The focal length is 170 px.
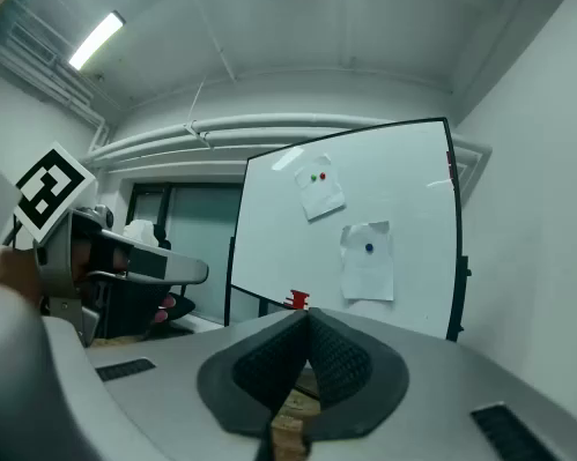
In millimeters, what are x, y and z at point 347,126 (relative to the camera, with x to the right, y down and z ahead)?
(405, -745, 1077)

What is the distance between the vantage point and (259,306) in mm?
1697

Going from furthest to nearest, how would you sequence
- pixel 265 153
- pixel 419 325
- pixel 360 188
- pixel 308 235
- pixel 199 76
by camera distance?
pixel 199 76 > pixel 265 153 > pixel 308 235 > pixel 360 188 > pixel 419 325

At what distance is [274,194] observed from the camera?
989mm

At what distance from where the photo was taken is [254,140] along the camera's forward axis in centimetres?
145.0

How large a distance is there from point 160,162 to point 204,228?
1.20 meters

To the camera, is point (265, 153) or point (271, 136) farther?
point (271, 136)

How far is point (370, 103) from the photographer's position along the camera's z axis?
1470mm

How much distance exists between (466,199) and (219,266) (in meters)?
2.70

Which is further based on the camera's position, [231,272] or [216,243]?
[216,243]

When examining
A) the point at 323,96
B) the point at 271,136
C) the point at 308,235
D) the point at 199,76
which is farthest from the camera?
the point at 199,76

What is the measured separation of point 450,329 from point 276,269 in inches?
31.33

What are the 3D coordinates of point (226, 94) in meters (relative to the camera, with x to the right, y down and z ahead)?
(-0.872, -1.767, 1.902)

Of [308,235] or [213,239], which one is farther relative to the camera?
[213,239]

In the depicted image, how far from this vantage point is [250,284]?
3.318ft

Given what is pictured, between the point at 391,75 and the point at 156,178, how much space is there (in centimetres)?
341.1

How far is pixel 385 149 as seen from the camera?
24.91 inches

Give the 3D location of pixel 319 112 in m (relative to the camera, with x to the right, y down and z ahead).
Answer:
(0.300, -1.238, 1.588)

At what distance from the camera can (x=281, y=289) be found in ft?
2.85

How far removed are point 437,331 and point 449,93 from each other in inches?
102.30

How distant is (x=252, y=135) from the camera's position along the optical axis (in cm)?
140.4

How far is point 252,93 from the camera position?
180.4cm

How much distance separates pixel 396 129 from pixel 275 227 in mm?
761
